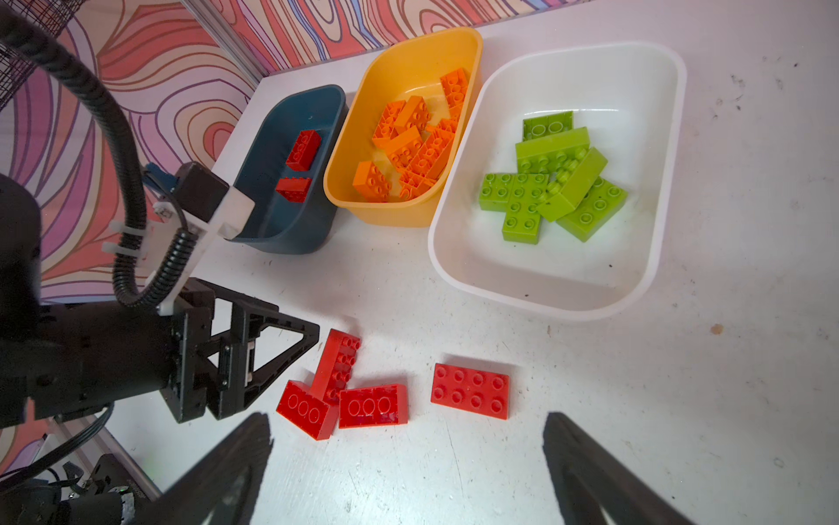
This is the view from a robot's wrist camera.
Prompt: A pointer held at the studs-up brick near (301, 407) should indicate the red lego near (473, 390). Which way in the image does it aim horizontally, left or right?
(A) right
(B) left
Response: A

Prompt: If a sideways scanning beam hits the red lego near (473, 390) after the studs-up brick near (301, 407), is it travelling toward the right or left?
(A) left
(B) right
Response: B

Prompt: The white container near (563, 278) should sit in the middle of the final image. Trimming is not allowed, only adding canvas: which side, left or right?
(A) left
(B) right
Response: B

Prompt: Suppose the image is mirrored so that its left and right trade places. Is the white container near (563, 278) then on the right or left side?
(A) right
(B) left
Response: B

